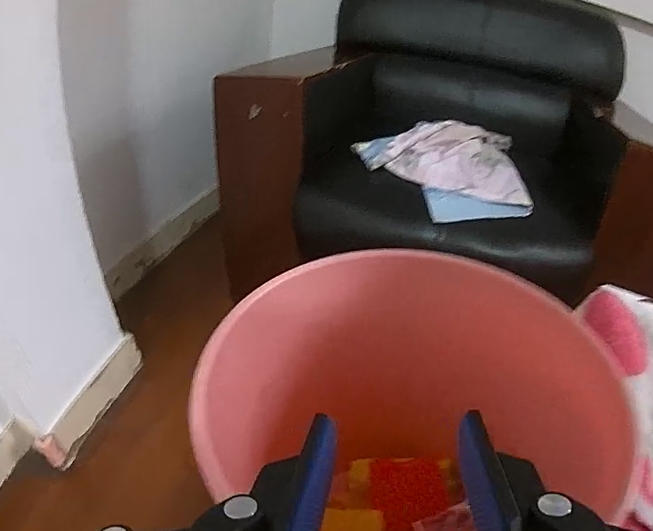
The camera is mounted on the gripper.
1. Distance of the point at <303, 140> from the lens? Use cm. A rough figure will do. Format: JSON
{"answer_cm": 76}
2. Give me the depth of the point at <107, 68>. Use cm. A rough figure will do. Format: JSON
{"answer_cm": 88}
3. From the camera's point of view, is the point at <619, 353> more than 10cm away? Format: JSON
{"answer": true}
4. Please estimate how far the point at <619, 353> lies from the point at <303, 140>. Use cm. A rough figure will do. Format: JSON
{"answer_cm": 64}
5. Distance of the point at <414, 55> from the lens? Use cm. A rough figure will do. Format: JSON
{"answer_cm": 110}
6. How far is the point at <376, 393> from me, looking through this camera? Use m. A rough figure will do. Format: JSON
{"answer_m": 0.32}
